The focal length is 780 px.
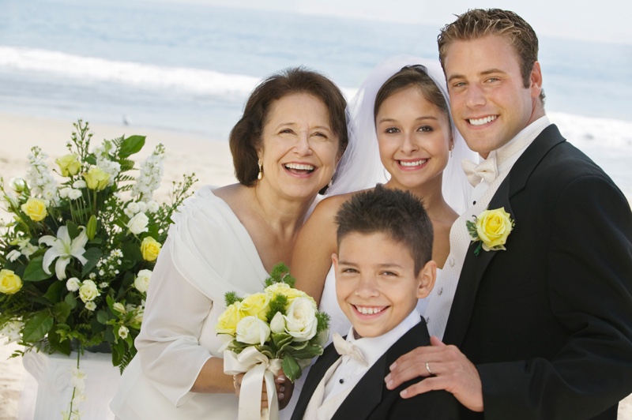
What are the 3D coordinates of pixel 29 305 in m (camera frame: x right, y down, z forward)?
(-1.70, 0.57, 4.63)

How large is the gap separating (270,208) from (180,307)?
0.74m

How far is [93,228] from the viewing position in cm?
461

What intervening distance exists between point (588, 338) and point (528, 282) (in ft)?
1.06

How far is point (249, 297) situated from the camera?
3.35 m

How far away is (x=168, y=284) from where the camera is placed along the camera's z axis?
389cm

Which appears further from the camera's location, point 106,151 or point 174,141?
point 174,141

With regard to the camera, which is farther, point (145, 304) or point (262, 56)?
point (262, 56)

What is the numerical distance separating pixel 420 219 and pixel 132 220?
213 cm

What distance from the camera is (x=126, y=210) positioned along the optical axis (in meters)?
4.74

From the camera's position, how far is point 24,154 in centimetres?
1437

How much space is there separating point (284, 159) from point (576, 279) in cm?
174

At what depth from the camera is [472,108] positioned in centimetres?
334

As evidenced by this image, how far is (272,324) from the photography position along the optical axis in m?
3.23

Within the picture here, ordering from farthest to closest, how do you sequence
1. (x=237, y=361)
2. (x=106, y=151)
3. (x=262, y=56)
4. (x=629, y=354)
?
(x=262, y=56) > (x=106, y=151) > (x=237, y=361) > (x=629, y=354)

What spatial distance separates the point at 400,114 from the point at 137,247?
5.80 ft

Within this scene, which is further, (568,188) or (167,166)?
(167,166)

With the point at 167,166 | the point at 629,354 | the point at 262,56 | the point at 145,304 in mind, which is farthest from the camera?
the point at 262,56

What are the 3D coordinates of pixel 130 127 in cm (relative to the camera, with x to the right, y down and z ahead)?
(-429, -191, 1808)

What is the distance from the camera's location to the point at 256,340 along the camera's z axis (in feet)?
10.6

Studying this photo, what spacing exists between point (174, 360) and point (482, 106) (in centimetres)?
188

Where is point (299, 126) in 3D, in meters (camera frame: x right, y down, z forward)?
(-0.09, -0.44, 4.08)

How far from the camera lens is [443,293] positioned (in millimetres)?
3535
